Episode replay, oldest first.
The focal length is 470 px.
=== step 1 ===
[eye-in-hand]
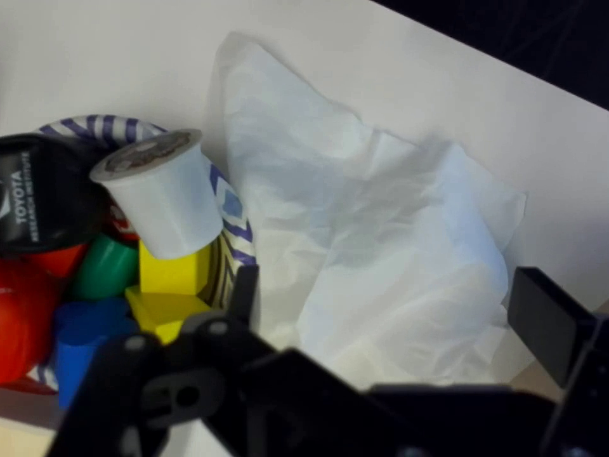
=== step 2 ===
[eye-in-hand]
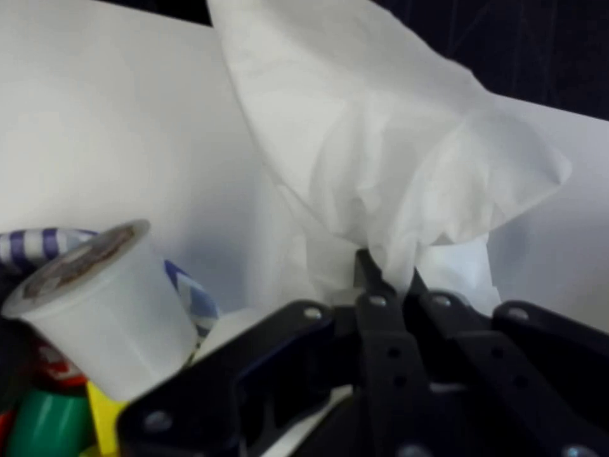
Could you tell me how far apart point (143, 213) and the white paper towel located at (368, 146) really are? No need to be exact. 11 centimetres
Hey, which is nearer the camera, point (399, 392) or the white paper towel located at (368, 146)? point (399, 392)
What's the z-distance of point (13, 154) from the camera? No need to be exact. 20 centimetres
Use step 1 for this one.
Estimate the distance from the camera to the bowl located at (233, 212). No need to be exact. 23 centimetres
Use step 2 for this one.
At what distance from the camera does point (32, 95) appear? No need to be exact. 20 centimetres
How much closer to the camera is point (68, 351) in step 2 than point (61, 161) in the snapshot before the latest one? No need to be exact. 5 centimetres
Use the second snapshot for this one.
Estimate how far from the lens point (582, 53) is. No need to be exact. 116 centimetres
